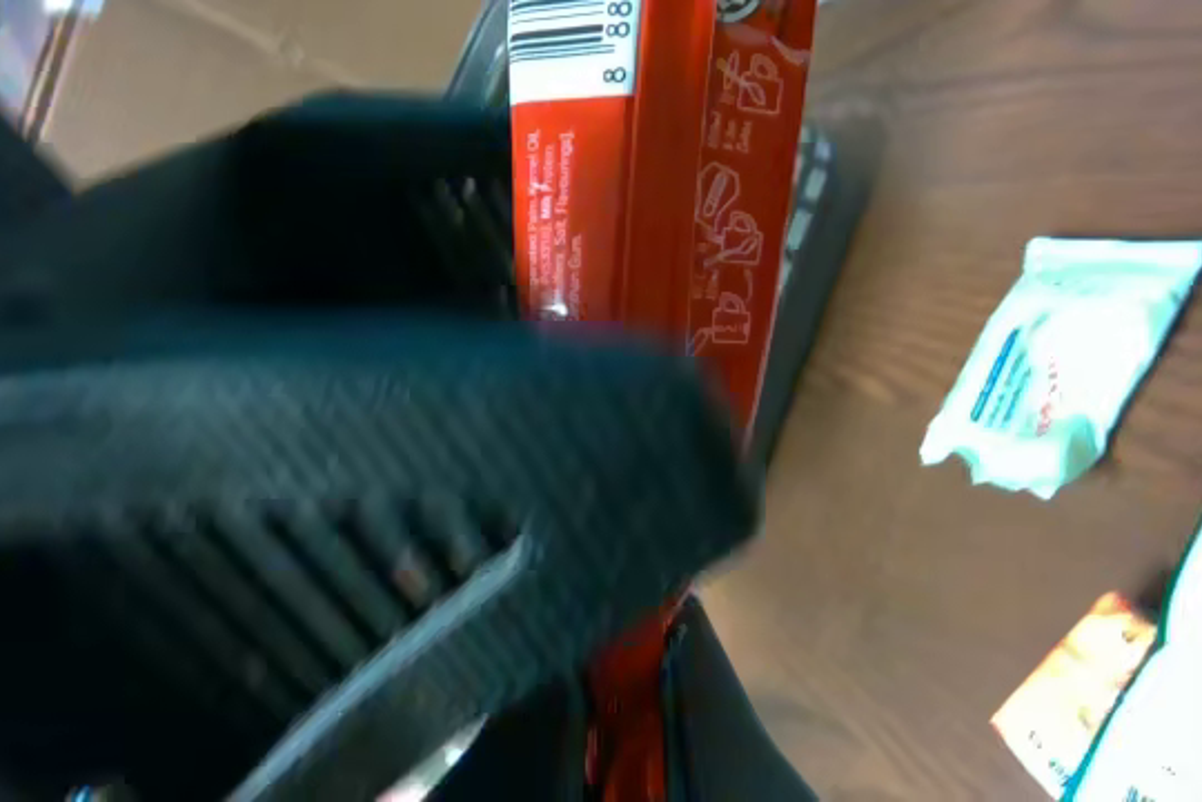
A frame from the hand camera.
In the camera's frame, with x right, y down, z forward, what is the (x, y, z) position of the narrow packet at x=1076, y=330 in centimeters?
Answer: [20.6, -3.0, 32.1]
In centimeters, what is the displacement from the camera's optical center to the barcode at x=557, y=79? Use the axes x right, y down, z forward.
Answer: [-0.6, -3.0, 6.8]
